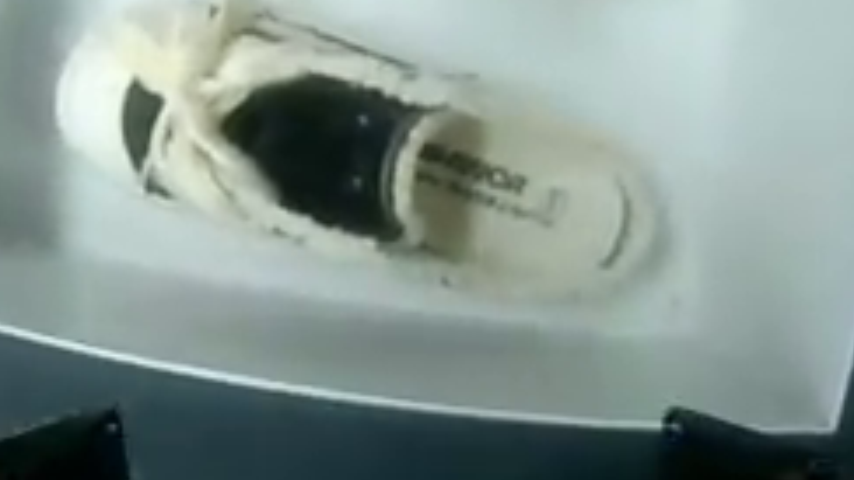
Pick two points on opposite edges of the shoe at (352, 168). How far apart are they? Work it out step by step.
Real span ≈ 7.1 cm
Endpoints: (322, 255), (392, 57)
Apparent span = √((392 - 322)² + (255 - 57)²) = 210 px
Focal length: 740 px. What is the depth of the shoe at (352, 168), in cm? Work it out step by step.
Distance = focal length · real span / apparent span = 740 · 7.1 / 210 = 25.0 cm
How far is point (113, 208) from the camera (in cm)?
34.3
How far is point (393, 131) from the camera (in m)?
0.268
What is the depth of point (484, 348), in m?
0.297
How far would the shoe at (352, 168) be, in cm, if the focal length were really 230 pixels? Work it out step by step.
Distance = focal length · real span / apparent span = 230 · 7.1 / 210 = 7.8 cm
